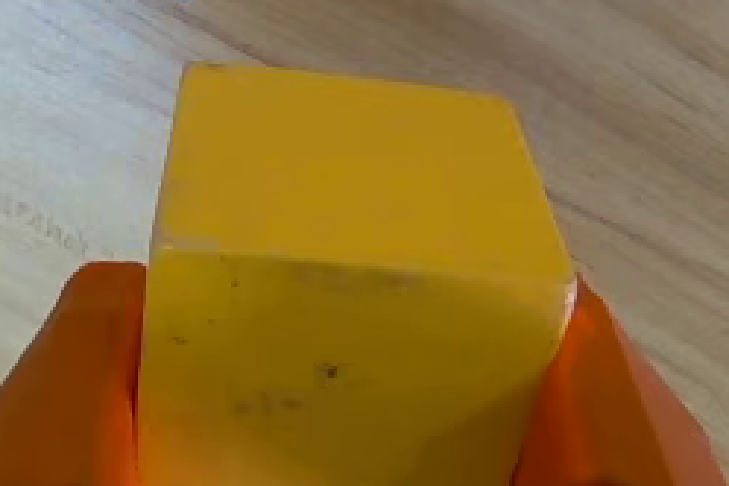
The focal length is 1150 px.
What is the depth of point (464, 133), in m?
0.144
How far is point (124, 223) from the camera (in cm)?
23.1
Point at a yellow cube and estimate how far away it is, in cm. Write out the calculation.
Pixel: (361, 273)
Edges: (147, 297), (557, 344)
Apparent size = √((557 − 147)² + (344 − 297)²) = 413 px
Real size ≈ 4.4 cm
Distance from the camera = focal length × real size / apparent size = 1150 × 4.4 / 413 = 12.3 cm
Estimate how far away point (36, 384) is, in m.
0.120
